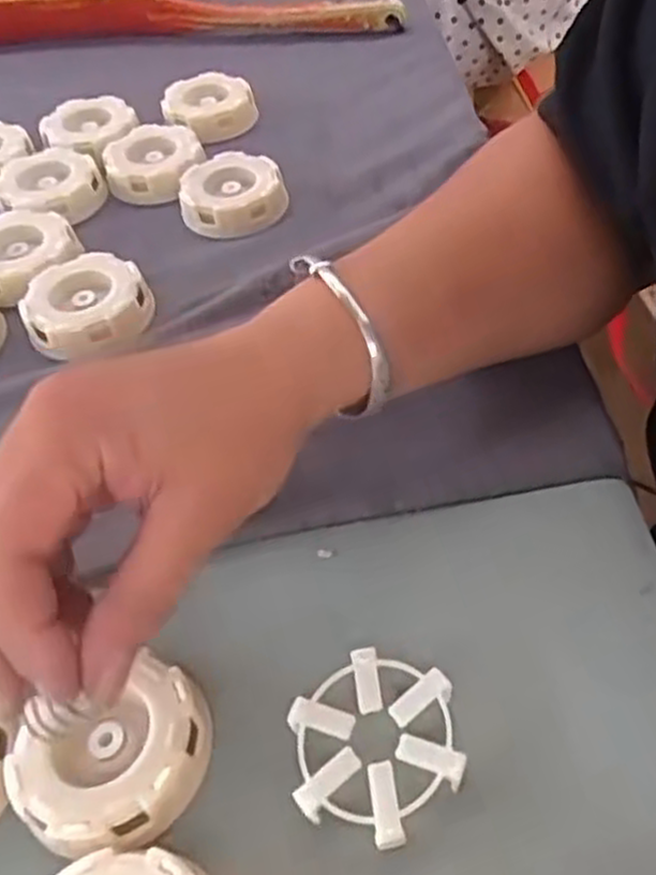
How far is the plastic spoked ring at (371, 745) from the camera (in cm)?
28.0
